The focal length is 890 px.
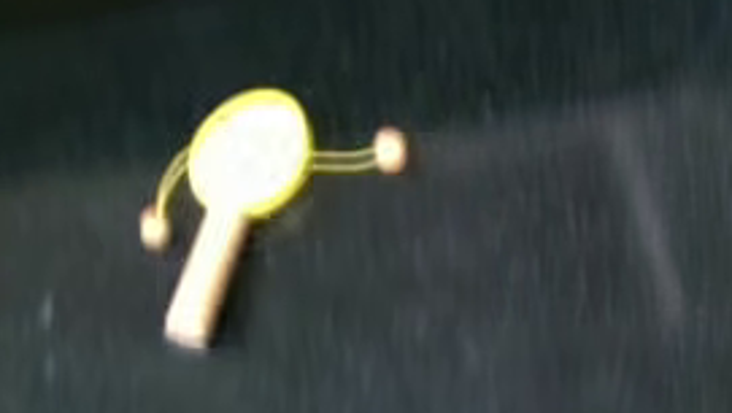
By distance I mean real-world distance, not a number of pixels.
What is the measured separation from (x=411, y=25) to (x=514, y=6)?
1.67 inches

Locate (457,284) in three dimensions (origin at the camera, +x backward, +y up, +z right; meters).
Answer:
(-0.304, -0.027, 0.032)

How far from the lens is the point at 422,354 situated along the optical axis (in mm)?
298

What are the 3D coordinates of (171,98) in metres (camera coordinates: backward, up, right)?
(-0.403, 0.045, -0.081)

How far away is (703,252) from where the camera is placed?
27.2 centimetres

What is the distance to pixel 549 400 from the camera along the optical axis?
10.69 inches

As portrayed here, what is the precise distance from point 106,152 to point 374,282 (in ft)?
0.496

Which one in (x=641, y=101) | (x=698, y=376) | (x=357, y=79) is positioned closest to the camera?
(x=698, y=376)

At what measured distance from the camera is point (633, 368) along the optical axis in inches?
10.41

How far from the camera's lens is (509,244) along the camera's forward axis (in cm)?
30.3

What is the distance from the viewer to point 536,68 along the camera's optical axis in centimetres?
33.2

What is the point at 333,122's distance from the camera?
360 mm

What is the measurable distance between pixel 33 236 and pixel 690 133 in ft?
0.903

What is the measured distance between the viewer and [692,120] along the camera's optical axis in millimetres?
295

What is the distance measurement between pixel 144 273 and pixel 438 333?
13.1cm

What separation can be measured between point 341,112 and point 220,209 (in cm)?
6.2

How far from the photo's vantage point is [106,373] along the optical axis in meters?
0.351

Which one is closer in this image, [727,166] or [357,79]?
[727,166]

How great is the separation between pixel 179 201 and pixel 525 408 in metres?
0.173

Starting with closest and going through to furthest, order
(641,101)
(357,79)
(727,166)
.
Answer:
(727,166), (641,101), (357,79)

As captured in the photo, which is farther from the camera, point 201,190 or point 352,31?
point 352,31

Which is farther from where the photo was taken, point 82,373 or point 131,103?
point 131,103

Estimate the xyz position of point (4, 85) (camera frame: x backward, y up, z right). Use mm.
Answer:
(-456, 55, -169)
